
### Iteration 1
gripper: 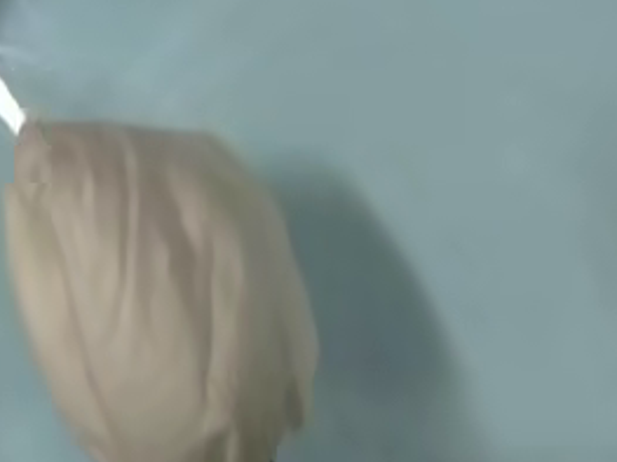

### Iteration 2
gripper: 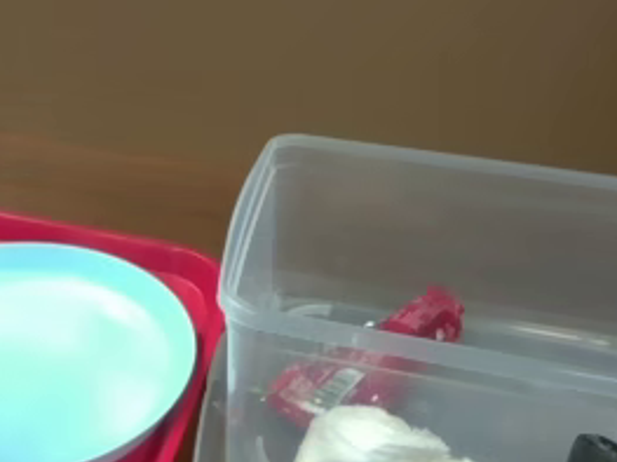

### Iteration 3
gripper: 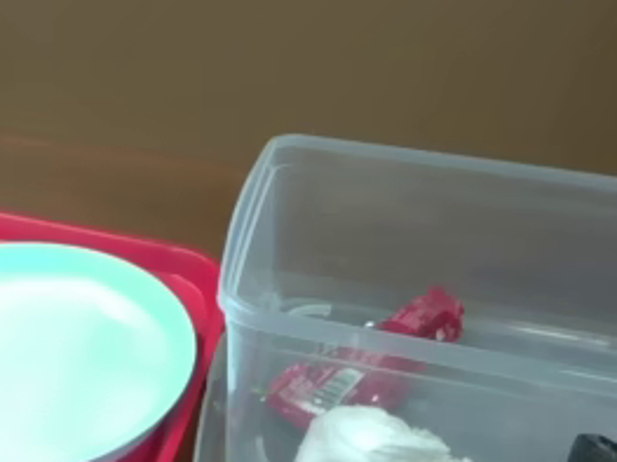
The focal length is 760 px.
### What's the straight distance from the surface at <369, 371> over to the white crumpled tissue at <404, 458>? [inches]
2.0 inches

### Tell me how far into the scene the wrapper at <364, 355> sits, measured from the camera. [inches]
10.8 inches

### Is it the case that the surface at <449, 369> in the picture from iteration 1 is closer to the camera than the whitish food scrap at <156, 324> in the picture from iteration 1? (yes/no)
No

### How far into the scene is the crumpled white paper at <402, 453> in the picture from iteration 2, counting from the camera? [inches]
12.1 inches

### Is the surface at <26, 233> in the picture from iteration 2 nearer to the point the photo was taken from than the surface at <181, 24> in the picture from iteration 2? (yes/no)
Yes

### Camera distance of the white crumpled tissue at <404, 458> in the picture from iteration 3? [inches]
12.1 inches

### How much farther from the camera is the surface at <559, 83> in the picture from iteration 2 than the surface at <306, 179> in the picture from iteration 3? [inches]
6.2 inches

